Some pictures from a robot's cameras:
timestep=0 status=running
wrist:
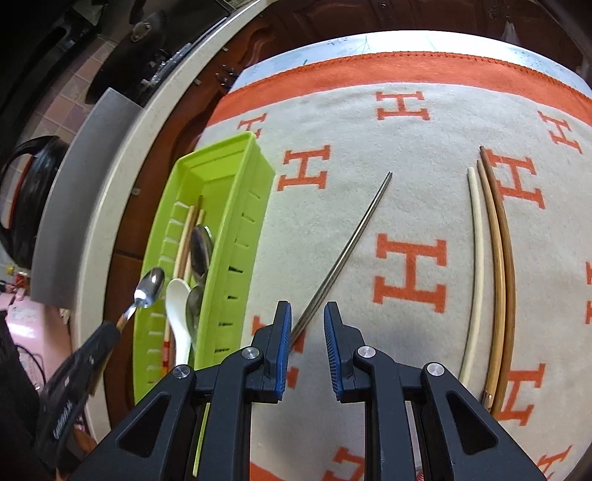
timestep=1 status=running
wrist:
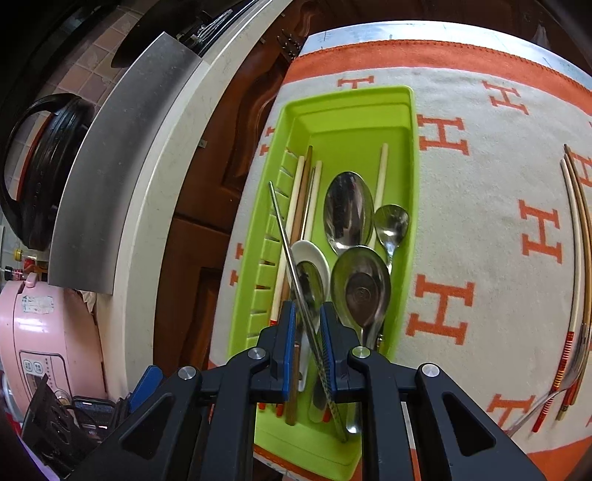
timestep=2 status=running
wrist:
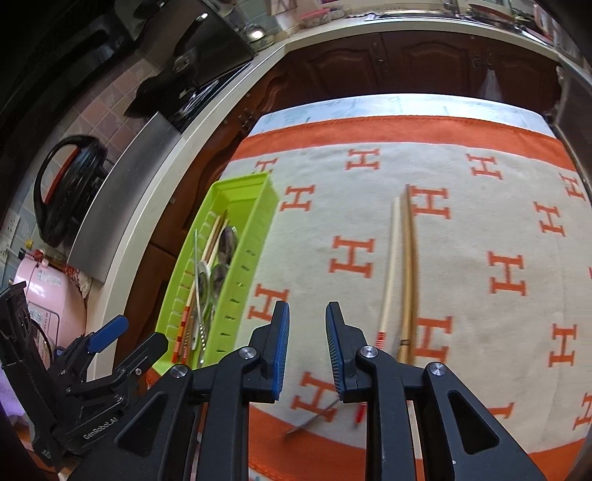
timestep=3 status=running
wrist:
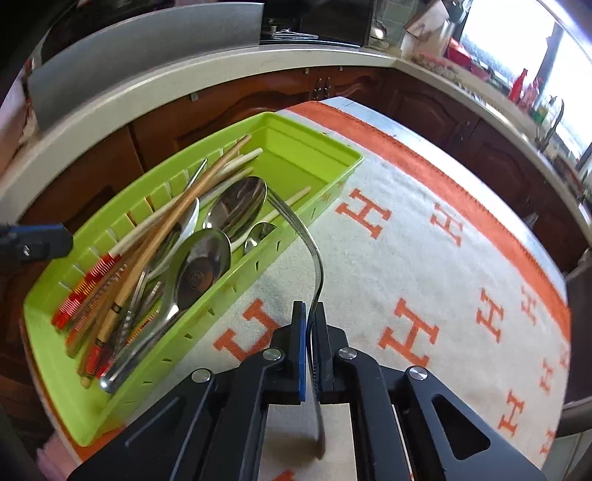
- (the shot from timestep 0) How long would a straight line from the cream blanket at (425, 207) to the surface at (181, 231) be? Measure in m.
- 0.23 metres
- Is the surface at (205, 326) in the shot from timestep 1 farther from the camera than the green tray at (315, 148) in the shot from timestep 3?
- Yep
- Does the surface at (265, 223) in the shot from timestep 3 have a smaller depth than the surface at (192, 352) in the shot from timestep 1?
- Yep
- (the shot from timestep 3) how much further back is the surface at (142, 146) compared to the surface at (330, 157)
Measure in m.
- 0.04 metres
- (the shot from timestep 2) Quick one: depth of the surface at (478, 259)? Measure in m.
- 0.18 metres
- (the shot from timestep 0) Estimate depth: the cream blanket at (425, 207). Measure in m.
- 0.13 metres
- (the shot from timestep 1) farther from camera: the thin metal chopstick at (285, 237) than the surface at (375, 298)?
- Yep
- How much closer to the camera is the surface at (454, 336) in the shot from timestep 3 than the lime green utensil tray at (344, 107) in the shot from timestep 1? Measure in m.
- 0.03 metres
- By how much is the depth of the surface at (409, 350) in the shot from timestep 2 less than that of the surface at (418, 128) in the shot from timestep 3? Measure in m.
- 0.49 metres
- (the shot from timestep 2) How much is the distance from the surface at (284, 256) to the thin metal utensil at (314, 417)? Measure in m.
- 0.19 metres
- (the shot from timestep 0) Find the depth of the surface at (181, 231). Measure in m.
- 0.22 metres
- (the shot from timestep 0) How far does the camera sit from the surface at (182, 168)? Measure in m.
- 0.21 metres
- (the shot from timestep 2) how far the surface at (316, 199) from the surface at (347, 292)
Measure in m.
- 0.13 metres
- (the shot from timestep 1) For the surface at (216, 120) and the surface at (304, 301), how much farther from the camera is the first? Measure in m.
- 0.08 metres
